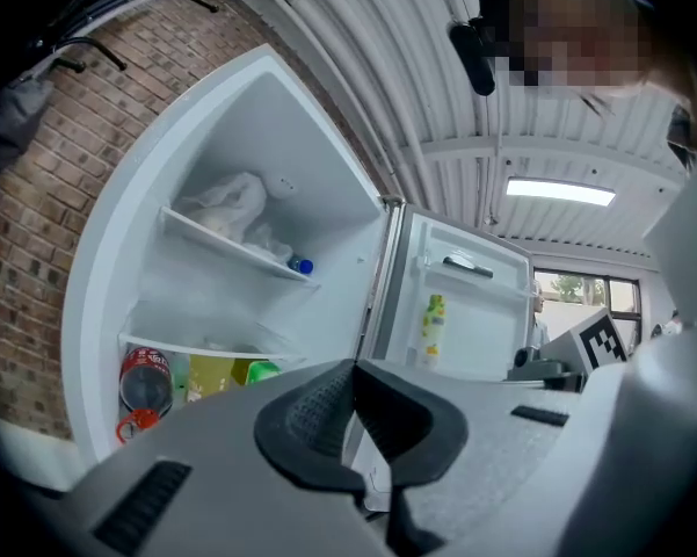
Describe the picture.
A gripper points at an open white fridge with bottles and plastic bags inside, next to a brick wall under a white corrugated ceiling.

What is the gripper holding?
Nothing

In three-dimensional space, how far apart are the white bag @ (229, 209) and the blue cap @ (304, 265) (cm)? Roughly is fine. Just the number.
25

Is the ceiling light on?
Yes, the ceiling light is on.

